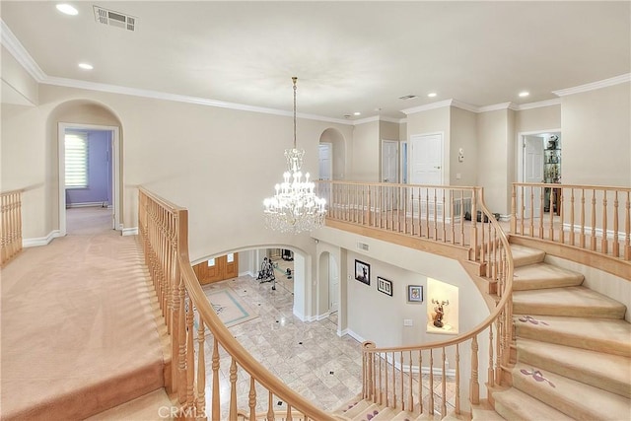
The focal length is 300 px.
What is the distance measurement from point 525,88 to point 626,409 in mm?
5075

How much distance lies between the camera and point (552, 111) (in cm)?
643

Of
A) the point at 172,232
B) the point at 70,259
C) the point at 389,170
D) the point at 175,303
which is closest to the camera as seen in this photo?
the point at 175,303

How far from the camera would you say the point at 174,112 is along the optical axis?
5.93 meters

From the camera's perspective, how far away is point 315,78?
4.88m

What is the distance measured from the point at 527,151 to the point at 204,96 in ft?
24.0

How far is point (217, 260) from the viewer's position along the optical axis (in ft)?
39.8

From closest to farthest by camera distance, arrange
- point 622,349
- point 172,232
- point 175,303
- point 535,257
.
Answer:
point 175,303
point 172,232
point 622,349
point 535,257

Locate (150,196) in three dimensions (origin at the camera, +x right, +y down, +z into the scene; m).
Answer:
(-1.75, -0.15, 3.14)

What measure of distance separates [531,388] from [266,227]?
19.0 ft

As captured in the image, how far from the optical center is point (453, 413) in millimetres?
3162

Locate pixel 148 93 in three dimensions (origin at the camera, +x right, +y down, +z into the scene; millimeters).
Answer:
(-3127, -2195, 5555)

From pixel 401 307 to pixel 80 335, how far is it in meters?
6.33

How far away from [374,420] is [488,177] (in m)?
5.93

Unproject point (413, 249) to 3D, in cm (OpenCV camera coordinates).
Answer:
(179, 72, 542)

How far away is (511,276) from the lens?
10.6ft

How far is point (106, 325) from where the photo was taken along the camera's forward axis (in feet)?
7.14

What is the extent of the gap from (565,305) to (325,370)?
470cm

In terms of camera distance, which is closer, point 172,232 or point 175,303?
point 175,303

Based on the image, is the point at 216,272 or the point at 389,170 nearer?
the point at 389,170

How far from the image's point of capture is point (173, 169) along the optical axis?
5992mm

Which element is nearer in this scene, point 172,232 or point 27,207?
point 172,232

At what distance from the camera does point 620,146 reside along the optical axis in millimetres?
4883
